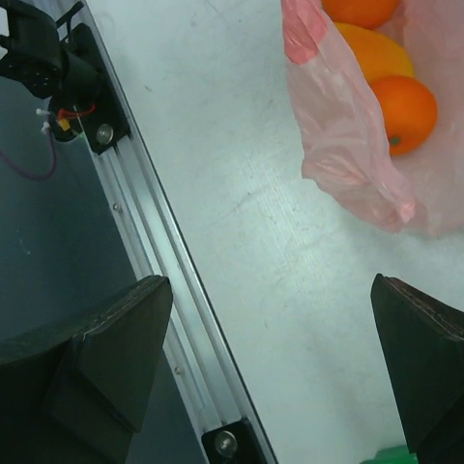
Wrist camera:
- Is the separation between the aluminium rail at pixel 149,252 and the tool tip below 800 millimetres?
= Yes
